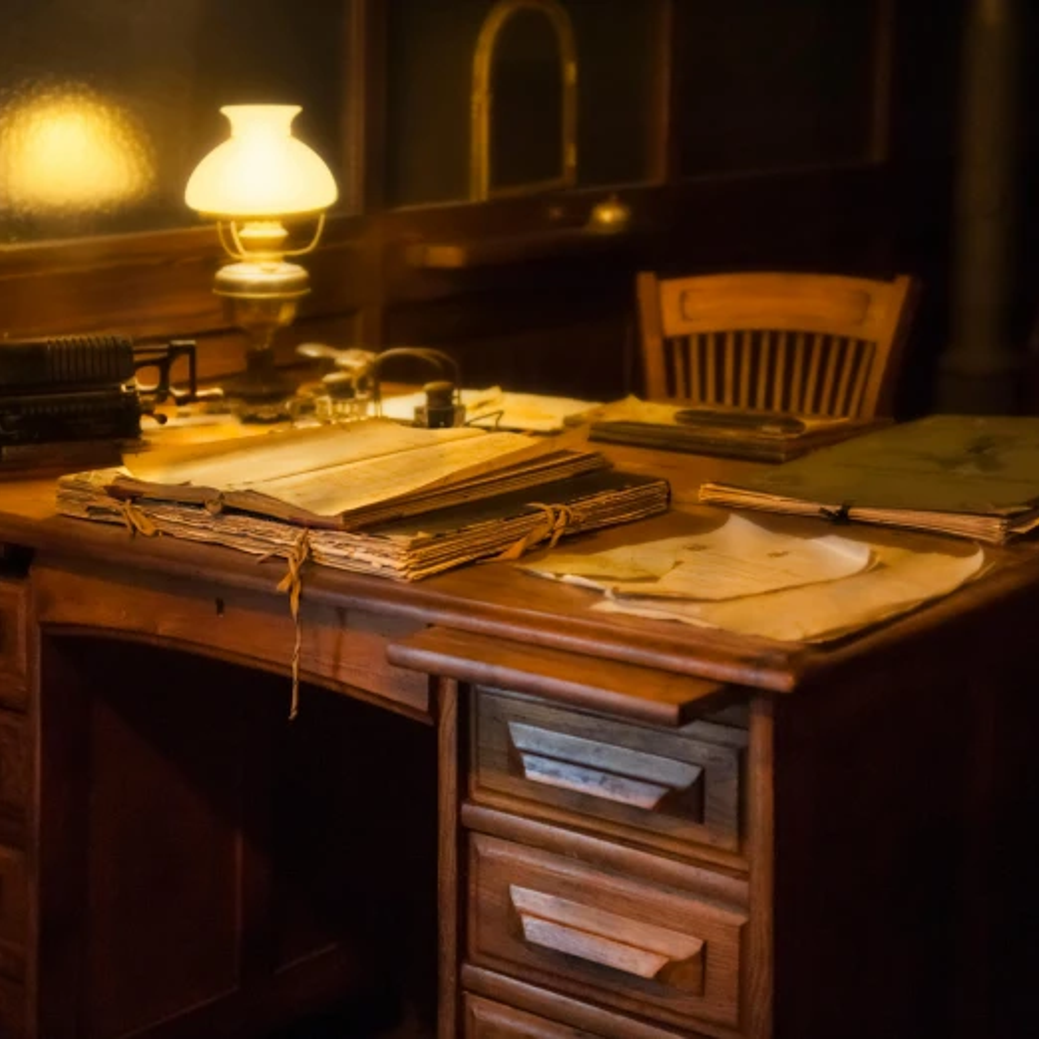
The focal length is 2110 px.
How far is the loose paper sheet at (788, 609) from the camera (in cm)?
194.4
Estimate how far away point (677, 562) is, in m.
2.096
